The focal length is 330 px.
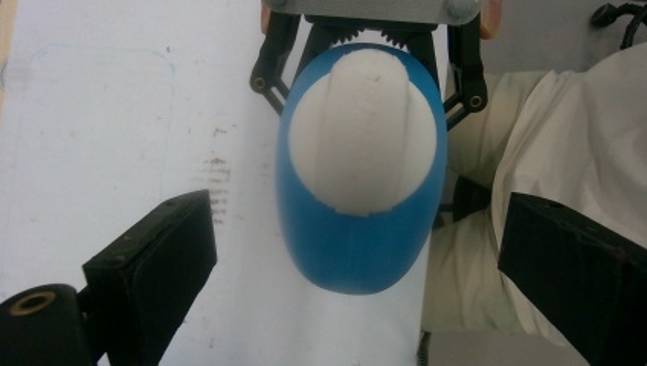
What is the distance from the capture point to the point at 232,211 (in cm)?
36.5

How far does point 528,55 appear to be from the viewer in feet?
3.25

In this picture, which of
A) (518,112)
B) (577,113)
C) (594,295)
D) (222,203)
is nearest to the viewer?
(594,295)

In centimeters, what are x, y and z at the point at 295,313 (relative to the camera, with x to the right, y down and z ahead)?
(-2.9, 14.1, 35.7)

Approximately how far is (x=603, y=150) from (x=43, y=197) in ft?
2.09

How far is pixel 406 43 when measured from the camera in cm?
14.1

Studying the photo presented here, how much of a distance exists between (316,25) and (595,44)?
48.41 inches

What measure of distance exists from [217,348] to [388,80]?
0.37m

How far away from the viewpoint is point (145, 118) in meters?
0.38

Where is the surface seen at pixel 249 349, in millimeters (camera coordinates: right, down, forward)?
(-79, 182, 359)

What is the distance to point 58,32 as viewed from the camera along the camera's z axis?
0.39 m

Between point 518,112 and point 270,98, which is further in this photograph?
point 518,112

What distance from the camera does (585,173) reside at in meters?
0.37

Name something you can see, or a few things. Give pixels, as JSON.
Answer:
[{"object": "blue shoulder", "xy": [359, 252]}, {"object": "cap", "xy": [363, 138]}]

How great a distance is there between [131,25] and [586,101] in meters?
0.55

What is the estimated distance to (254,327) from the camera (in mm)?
360

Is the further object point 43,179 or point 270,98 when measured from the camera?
point 43,179

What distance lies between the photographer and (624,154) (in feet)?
1.12
